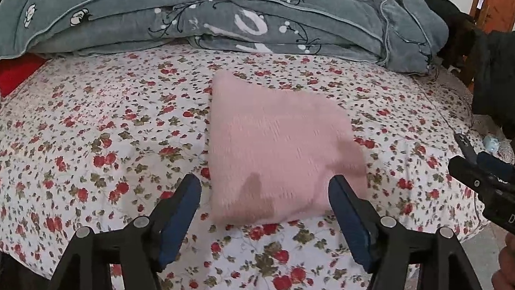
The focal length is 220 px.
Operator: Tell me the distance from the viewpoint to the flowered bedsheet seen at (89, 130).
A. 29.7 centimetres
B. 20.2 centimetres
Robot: A. 29.7 centimetres
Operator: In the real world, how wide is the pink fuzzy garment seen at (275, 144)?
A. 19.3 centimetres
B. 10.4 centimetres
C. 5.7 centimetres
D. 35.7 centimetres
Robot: A. 19.3 centimetres
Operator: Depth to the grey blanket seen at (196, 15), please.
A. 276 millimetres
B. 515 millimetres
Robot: B. 515 millimetres
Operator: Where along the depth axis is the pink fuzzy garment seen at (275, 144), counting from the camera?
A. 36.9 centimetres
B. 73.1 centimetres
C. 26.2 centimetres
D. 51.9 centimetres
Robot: C. 26.2 centimetres
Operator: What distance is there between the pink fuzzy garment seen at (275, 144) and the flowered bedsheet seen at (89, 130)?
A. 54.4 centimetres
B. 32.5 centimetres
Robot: B. 32.5 centimetres
